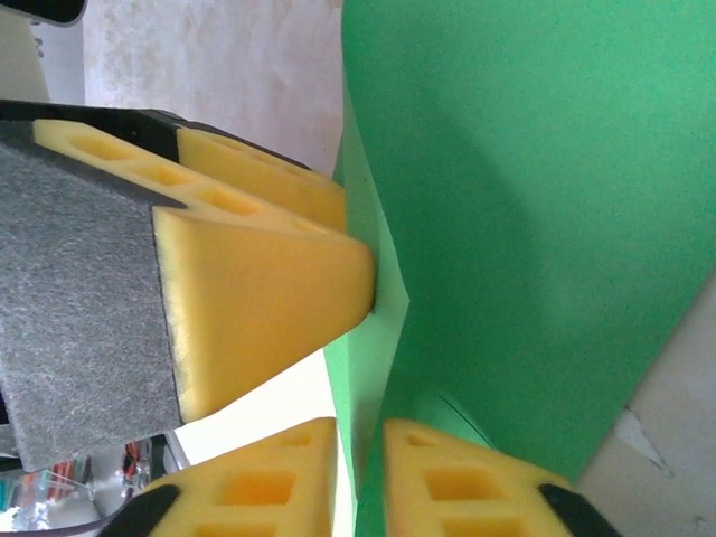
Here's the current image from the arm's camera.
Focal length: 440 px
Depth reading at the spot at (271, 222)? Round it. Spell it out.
Three inches
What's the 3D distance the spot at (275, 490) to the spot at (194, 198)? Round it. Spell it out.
Two inches
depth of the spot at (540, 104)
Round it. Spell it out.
Three inches
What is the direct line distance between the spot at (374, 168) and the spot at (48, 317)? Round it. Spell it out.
Three inches
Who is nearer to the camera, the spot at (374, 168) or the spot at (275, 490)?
The spot at (275, 490)
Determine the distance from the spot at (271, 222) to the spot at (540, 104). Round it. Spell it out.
Two inches
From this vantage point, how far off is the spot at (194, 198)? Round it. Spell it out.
Three inches
